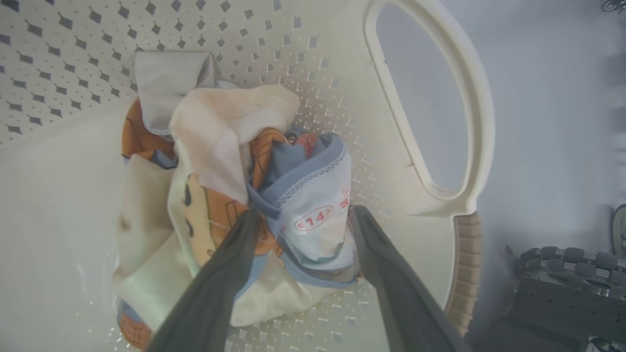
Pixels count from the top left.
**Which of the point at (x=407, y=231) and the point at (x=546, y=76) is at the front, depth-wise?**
The point at (x=407, y=231).

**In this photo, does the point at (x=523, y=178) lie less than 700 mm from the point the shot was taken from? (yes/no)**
Yes.

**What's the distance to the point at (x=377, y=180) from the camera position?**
162 mm.

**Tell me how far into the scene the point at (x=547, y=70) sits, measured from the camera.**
382 mm.

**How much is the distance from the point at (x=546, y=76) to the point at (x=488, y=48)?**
142 mm.

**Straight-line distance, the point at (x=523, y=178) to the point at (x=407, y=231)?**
302 mm.

